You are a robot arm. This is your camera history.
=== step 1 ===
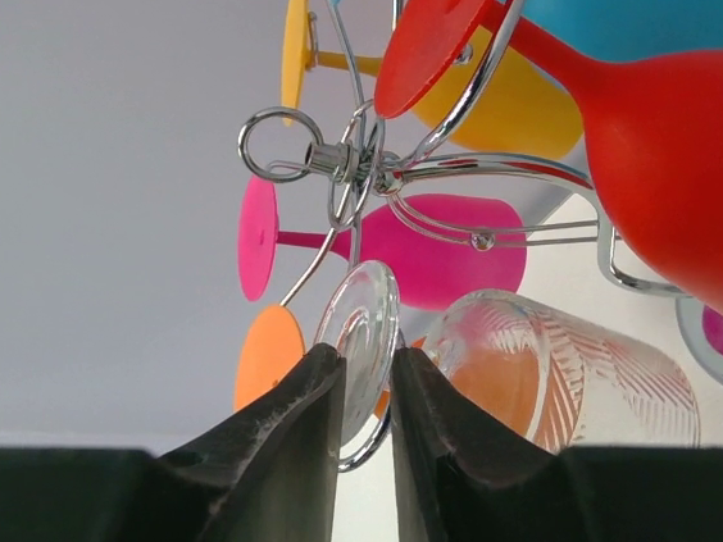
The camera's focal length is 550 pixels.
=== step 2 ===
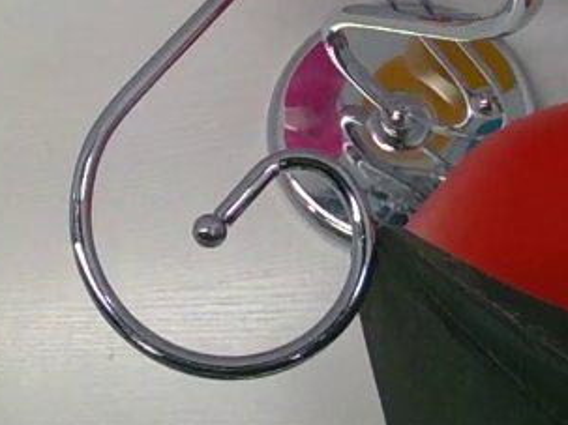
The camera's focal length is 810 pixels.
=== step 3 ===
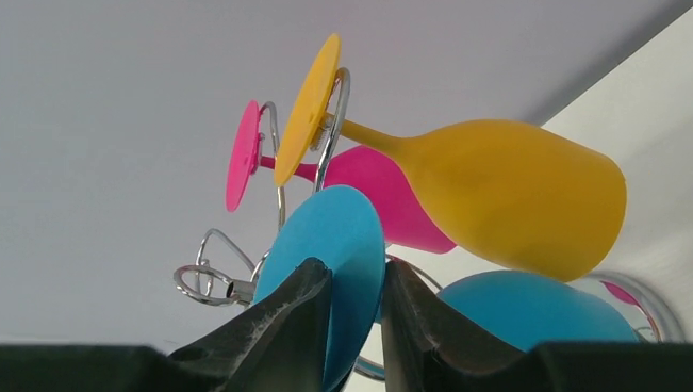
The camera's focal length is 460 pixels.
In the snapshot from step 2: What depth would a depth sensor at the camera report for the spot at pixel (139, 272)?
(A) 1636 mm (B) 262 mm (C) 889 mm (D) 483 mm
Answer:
(D)
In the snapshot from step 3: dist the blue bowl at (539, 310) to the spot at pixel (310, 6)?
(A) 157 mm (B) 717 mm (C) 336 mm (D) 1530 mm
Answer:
(C)
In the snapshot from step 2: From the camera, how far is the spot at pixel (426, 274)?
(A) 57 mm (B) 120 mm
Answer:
(B)
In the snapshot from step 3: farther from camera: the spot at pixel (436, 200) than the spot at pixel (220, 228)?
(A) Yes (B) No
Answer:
(B)
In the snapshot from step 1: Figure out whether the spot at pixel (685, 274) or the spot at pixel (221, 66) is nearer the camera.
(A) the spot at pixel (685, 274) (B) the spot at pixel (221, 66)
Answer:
(A)
